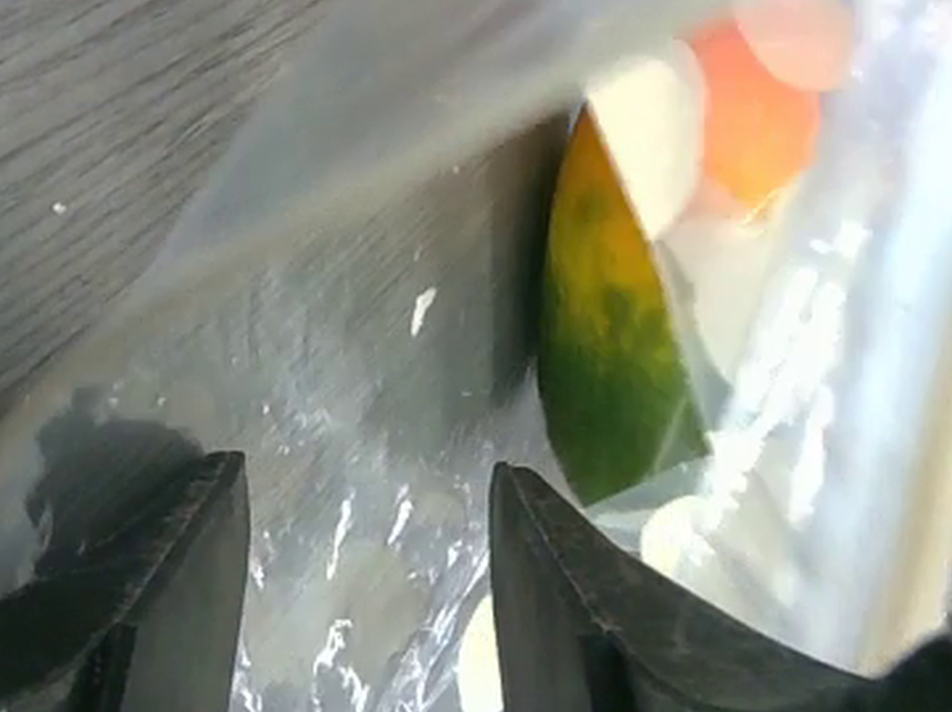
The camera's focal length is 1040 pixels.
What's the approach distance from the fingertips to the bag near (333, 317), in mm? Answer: roughly 30 mm
